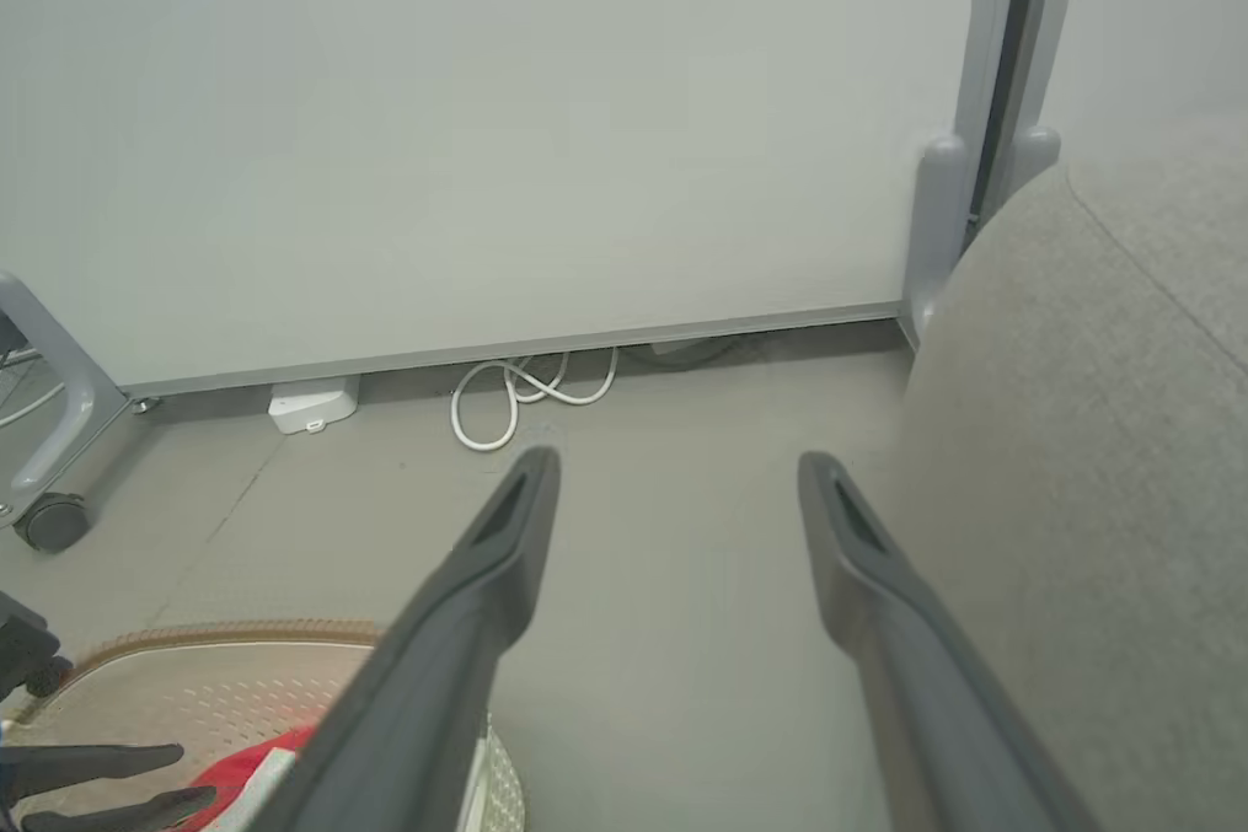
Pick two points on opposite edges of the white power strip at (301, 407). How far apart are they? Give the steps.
Real span ≈ 10.1 cm
Edge pixels: (268, 411), (357, 401)
Span in the image = √((357 − 268)² + (411 − 401)²) = 90 px
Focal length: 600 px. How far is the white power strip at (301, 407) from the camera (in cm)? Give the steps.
Depth = focal length × real span / span in the image = 600 × 10.1 / 90 = 67.3 cm
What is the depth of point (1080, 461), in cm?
17.9
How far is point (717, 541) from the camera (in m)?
0.54
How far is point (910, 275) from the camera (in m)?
0.60
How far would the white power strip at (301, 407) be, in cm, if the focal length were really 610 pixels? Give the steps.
Depth = focal length × real span / span in the image = 610 × 10.1 / 90 = 68.5 cm
